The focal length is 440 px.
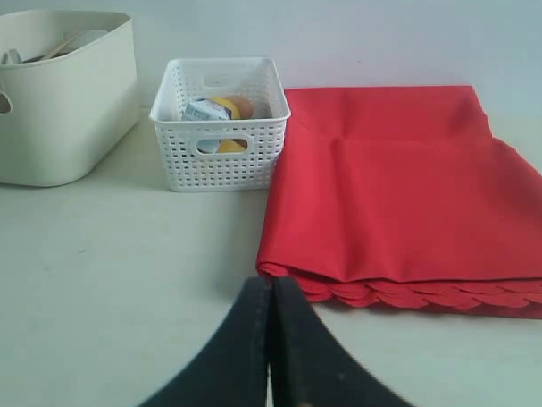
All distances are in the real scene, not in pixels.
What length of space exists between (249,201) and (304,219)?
0.253 feet

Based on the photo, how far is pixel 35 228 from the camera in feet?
1.400

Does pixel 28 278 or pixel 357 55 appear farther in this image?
pixel 357 55

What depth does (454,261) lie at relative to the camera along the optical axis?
0.382m

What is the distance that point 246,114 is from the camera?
614 millimetres

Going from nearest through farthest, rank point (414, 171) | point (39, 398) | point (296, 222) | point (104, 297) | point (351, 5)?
point (39, 398) < point (104, 297) < point (296, 222) < point (414, 171) < point (351, 5)

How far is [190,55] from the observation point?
0.641m

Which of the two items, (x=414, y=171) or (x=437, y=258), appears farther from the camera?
(x=414, y=171)

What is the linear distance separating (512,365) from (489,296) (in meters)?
0.052

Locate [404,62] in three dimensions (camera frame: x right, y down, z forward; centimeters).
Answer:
(19.2, -20.3, 63.0)

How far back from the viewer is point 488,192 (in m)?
0.475

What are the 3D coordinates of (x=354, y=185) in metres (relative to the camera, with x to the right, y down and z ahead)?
(0.091, -0.020, 0.485)

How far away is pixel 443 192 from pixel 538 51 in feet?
0.997

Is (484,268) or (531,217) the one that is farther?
(531,217)

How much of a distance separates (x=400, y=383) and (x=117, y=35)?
0.481 metres

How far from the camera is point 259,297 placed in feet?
0.337

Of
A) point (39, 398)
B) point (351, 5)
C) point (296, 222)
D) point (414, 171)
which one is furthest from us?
point (351, 5)

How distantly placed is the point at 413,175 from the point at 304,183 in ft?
0.454

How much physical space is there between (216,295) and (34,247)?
0.180 m

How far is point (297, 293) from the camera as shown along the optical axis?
4.17 inches

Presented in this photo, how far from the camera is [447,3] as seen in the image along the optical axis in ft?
1.909

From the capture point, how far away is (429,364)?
31.5cm

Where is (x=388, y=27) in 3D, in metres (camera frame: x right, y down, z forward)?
(0.163, -0.243, 0.603)
